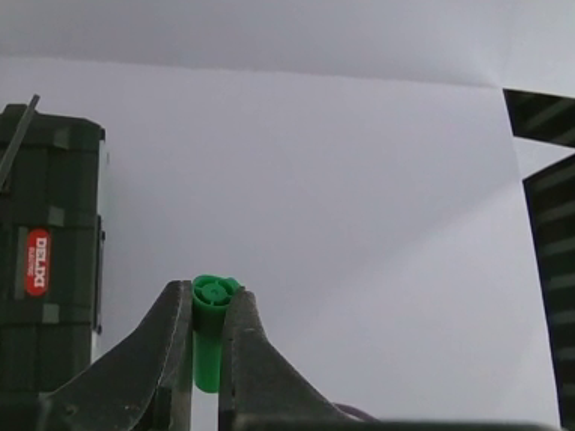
How much distance separates the camera from the point at [372, 128]?
=> roughly 1070 mm
How far from the camera would you say the point at [441, 110] is?
=> roughly 1109 mm
Distance of the point at [170, 201] from the lens?
=> roughly 961 mm
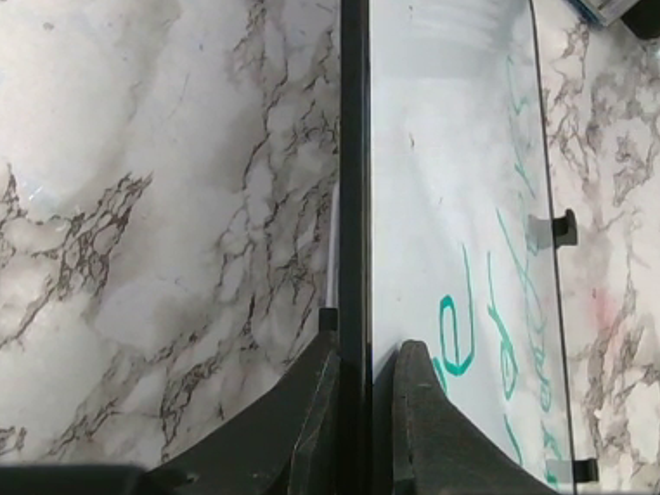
How much distance separates the camera from the point at [92, 16]?
=> roughly 338 mm
How far from the camera would you say the point at [641, 132] is?
=> roughly 540 mm
Distance of the point at [409, 127] from the lens?
=> roughly 173 mm
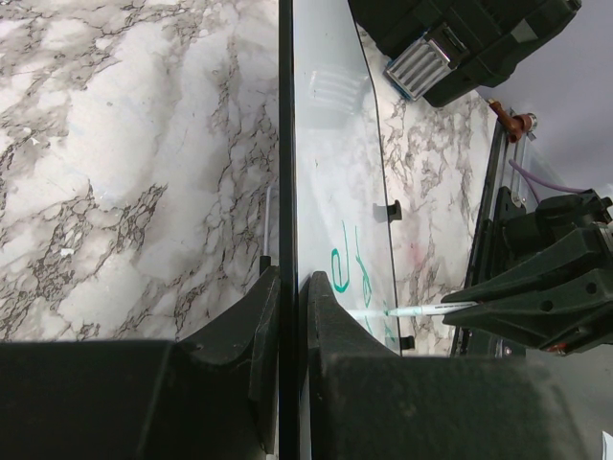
How much distance separates the camera from the point at [138, 380]?
=> roughly 35 mm
How far from the camera would you say the point at [559, 289] is?
=> roughly 265 mm
Distance of the point at [418, 92] from the lens?
=> roughly 552 mm
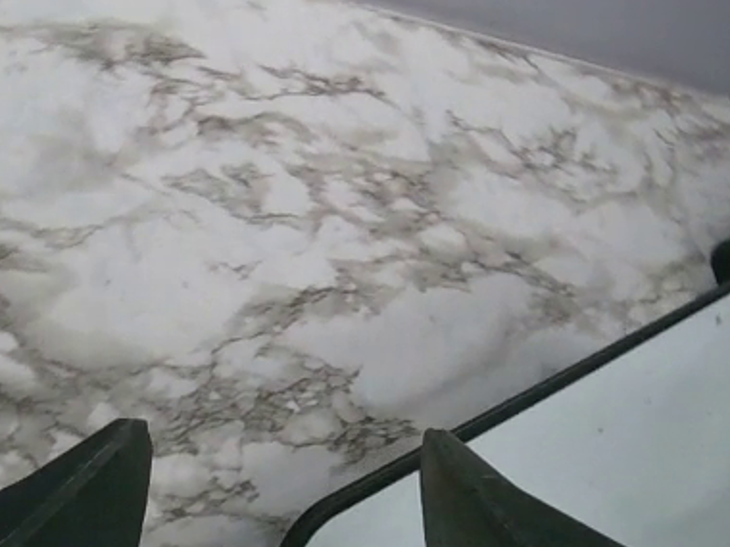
How much distance separates the camera from the point at [367, 499]?
=> roughly 234 mm
How far from the camera would you say the point at [531, 121] is?
=> roughly 666 mm
Distance of the point at [237, 23] from the lens?
=> roughly 520 mm
